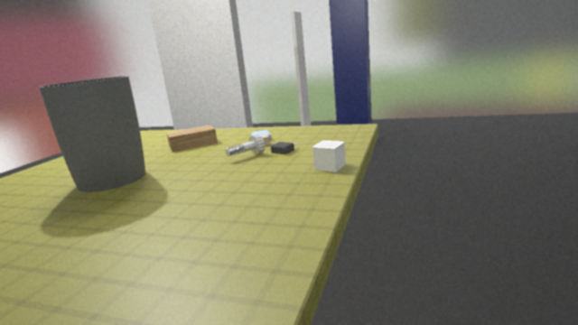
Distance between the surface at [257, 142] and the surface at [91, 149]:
270 mm
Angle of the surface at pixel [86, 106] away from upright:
1 degree
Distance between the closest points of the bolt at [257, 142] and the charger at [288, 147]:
11 mm
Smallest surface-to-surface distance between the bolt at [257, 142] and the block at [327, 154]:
129 mm
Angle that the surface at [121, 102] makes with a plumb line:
1 degree
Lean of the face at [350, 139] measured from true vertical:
90 degrees
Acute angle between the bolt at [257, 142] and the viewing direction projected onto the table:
55 degrees
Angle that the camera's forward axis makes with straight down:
72 degrees
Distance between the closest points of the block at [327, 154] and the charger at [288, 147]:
92 mm
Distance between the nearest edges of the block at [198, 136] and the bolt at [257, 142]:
137 mm
